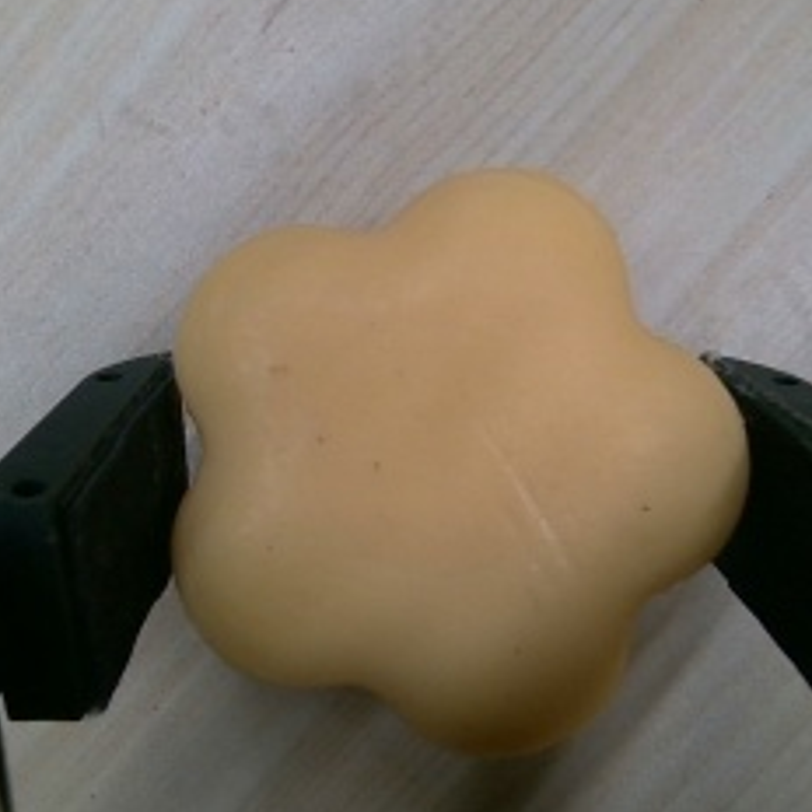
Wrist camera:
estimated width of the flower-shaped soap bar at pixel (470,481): 0.055 m.
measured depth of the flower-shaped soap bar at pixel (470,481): 0.073 m.
